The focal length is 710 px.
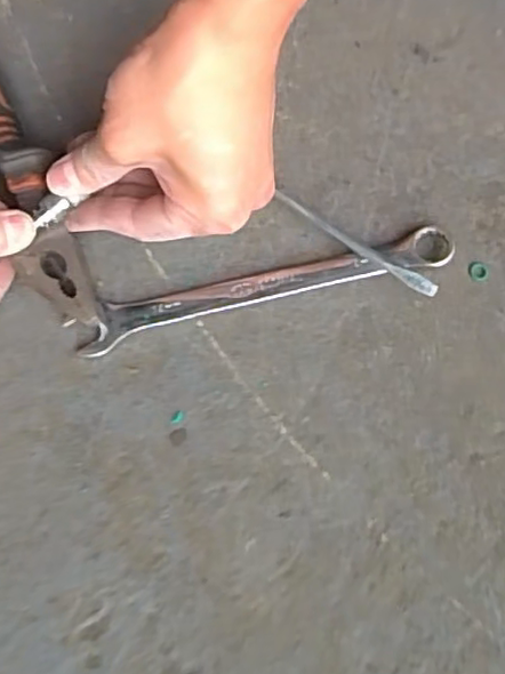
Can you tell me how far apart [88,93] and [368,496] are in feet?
0.830

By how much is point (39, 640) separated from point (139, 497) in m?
0.067

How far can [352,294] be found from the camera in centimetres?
33.6

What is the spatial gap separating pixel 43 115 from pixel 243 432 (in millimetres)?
198

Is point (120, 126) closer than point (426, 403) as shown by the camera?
Yes

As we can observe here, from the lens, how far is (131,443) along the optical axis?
1.056 feet

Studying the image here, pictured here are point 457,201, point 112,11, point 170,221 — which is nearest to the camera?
point 170,221

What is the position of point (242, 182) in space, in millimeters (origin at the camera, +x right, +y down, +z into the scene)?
(-4, -63, 287)

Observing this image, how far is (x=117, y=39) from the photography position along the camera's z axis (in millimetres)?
387

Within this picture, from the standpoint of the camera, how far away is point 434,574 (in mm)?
303

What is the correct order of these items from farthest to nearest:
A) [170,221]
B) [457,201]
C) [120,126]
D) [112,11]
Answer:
[112,11] > [457,201] > [170,221] > [120,126]

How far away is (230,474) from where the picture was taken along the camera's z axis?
31.7 cm

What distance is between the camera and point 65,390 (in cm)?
33.0

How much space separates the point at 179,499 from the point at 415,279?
0.472 feet

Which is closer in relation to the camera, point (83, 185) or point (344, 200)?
point (83, 185)

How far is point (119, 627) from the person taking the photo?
302 mm

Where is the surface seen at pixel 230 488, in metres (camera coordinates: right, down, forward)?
(-0.009, 0.065, 0.315)

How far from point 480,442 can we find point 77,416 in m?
0.180

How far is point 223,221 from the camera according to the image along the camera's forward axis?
29.4 cm

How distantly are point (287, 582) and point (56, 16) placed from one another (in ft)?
1.044

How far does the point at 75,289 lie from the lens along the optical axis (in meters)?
0.325

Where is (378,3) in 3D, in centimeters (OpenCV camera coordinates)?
(7.1, -18.7, 38.6)

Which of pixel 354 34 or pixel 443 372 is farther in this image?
pixel 354 34
